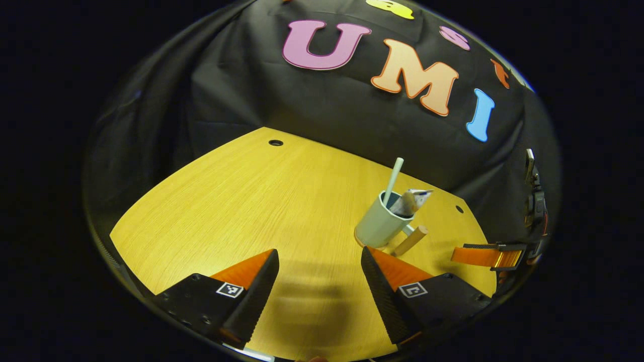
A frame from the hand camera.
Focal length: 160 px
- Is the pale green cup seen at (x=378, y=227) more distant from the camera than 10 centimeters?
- Yep
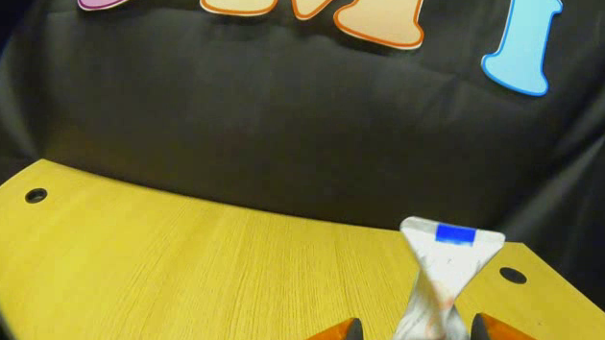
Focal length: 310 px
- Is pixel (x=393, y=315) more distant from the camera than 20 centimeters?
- Yep
